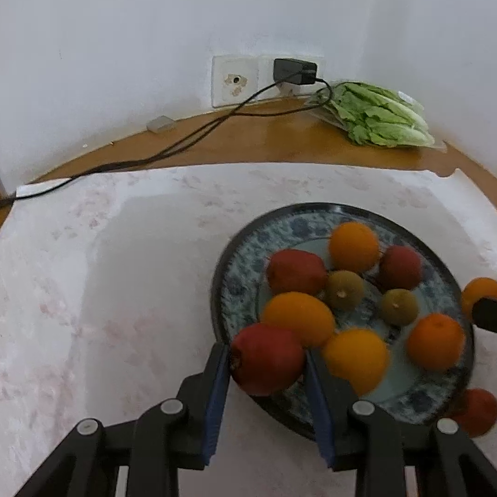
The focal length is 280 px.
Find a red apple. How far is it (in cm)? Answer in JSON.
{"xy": [268, 365], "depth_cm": 10.5}
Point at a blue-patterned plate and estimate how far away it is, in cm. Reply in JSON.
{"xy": [239, 260], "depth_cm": 17.5}
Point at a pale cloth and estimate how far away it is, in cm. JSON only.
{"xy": [91, 288], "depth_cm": 16.7}
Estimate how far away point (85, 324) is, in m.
0.15
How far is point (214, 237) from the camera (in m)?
0.21
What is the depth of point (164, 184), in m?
0.25
